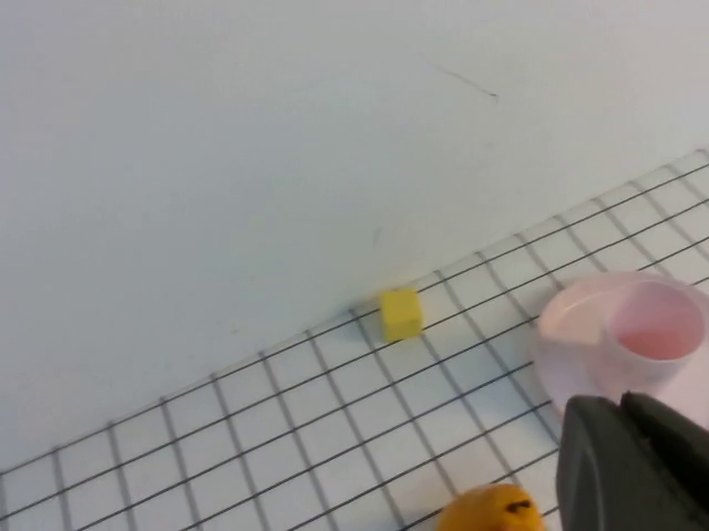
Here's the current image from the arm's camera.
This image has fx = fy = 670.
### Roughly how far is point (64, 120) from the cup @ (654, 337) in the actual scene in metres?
~0.516 m

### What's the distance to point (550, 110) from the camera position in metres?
~0.598 m

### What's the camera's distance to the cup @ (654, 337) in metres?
~0.619 m

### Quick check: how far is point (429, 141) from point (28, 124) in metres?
~0.302 m

